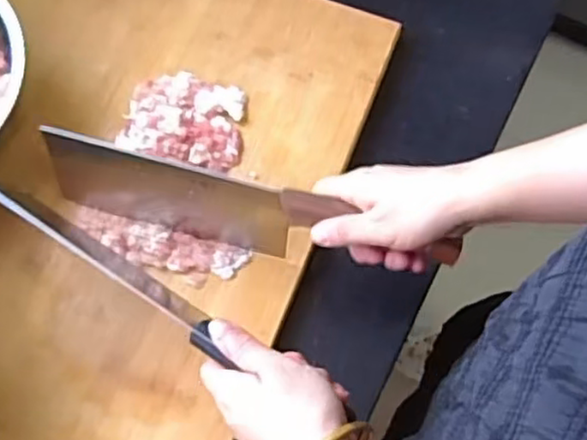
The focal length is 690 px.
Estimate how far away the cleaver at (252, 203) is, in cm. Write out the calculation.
Edges: (50, 161), (456, 261)
Real span ≈ 30.7 cm
Span in the image = √((456 - 50)² + (261 - 161)²) = 418 px
Depth = focal length · real span / span in the image = 690 · 30.7 / 418 = 50.7 cm
